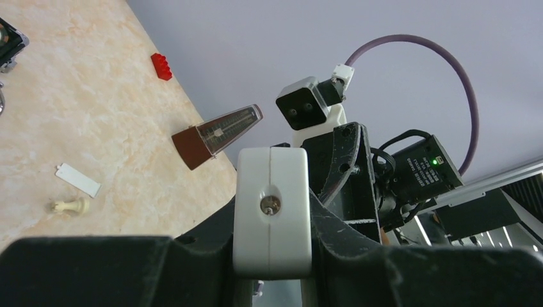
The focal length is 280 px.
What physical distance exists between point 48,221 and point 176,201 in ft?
0.759

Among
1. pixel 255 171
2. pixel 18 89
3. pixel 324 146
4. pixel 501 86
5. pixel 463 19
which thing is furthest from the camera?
pixel 501 86

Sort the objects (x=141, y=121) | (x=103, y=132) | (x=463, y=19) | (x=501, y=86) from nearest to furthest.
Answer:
(x=103, y=132) → (x=141, y=121) → (x=463, y=19) → (x=501, y=86)

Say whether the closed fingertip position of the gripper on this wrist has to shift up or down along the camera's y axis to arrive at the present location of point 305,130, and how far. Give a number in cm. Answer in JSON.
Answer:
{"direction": "up", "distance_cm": 4.3}

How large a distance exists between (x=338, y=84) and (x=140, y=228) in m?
0.397

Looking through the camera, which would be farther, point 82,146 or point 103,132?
point 103,132

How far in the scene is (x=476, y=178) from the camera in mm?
802

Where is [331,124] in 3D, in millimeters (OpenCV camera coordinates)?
(52, -28, 261)

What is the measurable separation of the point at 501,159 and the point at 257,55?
741 millimetres

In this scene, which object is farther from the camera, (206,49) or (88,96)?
(206,49)

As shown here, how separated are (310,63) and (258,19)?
18.1cm

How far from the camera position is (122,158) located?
48.8 cm

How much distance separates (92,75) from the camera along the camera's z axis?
0.509 meters

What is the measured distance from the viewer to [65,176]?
0.388m

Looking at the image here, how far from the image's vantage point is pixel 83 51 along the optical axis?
1.688ft

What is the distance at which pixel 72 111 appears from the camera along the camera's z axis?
17.39 inches

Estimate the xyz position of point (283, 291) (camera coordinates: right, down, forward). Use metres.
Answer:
(0.022, 0.387, 0.773)

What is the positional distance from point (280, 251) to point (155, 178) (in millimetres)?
529

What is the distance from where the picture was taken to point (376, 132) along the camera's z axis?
0.794 metres

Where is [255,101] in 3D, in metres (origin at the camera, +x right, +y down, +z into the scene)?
(-0.062, -0.154, 0.819)

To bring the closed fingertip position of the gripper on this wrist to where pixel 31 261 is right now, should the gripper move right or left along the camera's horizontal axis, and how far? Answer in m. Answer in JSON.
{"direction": "left", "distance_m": 0.029}

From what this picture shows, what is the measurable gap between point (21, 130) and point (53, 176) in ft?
0.236

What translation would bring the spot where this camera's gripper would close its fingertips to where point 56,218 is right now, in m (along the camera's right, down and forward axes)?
(-0.285, 0.065, 0.206)

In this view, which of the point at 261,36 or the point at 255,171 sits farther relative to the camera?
the point at 261,36

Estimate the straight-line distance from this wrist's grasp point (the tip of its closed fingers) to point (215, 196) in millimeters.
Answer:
567

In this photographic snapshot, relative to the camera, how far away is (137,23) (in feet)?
2.348

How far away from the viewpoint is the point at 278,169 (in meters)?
0.075
